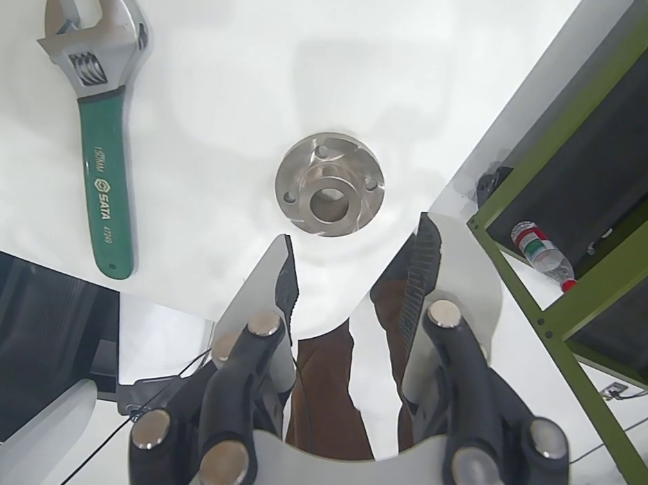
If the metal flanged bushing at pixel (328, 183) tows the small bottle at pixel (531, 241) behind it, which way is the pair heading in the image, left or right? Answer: left
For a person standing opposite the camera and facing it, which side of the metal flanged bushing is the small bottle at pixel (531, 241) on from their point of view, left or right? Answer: left
